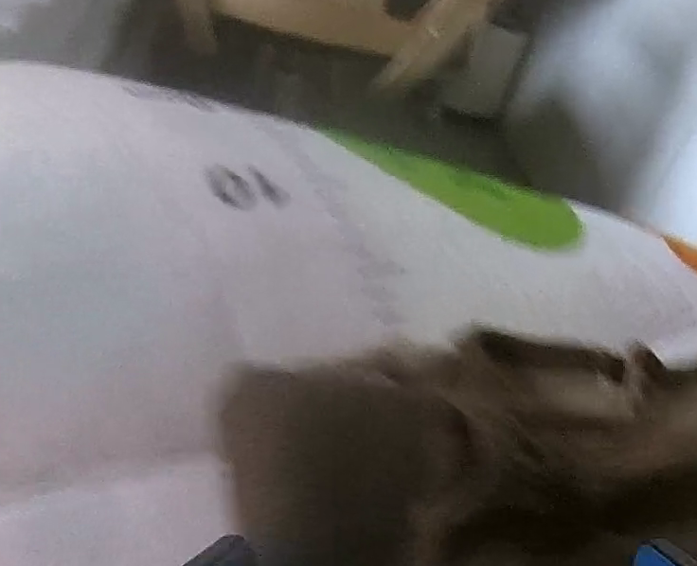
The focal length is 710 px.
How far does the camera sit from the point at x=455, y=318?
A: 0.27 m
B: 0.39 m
A
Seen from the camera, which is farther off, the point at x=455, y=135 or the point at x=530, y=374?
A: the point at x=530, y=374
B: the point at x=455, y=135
B
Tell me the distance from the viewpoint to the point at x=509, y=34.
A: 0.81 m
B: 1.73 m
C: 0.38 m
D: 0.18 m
B
